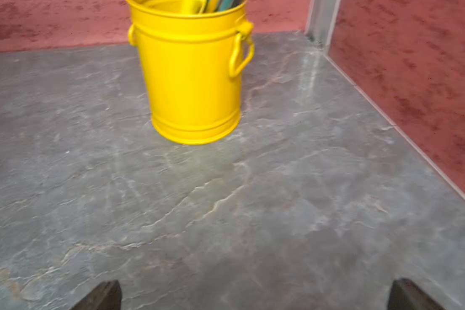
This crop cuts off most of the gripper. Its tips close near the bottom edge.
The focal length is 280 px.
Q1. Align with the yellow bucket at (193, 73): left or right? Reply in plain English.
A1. Left!

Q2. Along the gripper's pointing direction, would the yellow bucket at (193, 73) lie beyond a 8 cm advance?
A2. Yes

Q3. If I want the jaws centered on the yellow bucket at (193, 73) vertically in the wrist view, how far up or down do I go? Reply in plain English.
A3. Offset is 3.0 cm up.

